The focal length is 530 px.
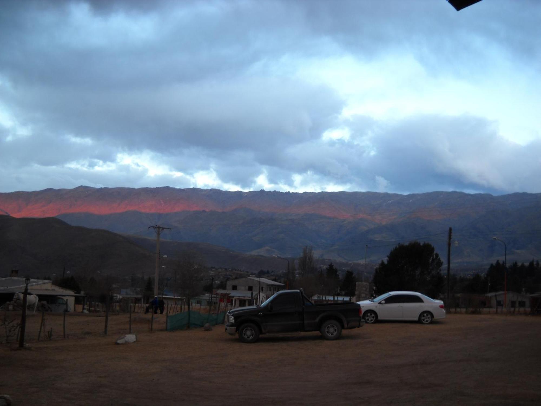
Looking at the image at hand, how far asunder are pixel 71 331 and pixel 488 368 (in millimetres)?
20009

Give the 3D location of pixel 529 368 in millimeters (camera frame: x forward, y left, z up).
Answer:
(11867, -5781, -3690)

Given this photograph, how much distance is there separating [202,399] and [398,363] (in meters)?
5.86

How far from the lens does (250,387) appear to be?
36.9 ft

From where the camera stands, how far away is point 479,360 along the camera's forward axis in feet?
44.2

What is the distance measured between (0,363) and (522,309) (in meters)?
51.9

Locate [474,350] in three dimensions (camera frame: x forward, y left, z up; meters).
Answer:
(15.21, -5.83, -4.23)

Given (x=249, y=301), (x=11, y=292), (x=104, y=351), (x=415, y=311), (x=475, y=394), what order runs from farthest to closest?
(x=249, y=301)
(x=11, y=292)
(x=415, y=311)
(x=104, y=351)
(x=475, y=394)

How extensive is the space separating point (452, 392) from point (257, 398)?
3.63m

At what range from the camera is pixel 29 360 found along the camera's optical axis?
47.1ft

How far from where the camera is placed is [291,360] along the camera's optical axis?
14875mm

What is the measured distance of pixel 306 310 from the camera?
19.0 m

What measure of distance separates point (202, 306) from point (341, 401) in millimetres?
59938

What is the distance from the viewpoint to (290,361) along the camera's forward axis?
48.2 feet

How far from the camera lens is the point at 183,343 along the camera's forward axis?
19.0 metres

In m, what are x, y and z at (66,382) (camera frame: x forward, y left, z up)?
(11.52, 4.43, -3.89)

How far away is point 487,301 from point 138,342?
2381 inches

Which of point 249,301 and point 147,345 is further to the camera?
point 249,301

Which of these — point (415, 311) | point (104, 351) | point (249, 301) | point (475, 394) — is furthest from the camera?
point (249, 301)

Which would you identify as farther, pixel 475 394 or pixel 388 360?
pixel 388 360

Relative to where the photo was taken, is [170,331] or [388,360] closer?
[388,360]

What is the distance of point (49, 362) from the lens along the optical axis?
562 inches

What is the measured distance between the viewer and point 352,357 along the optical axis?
15.0 meters
